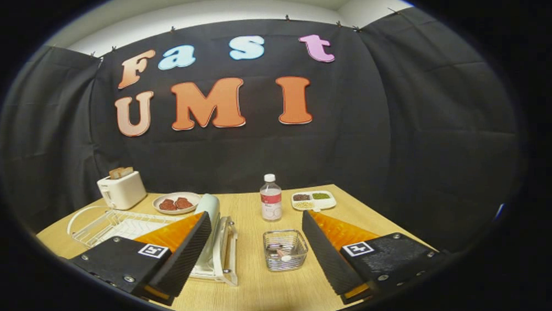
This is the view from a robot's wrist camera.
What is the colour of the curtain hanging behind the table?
The curtain is black.
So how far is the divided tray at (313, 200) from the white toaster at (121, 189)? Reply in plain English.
Approximately 0.744 m.
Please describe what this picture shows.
The picture shows a wooden table holding a toaster, a plate of food, a bottle, a basket and a divided tray, with two gripper fingers in the foreground and large letters reading "Fast UMI" on the backdrop.
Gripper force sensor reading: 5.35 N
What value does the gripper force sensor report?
5.35 N
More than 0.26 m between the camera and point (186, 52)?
yes
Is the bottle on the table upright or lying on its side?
The bottle is standing upright.
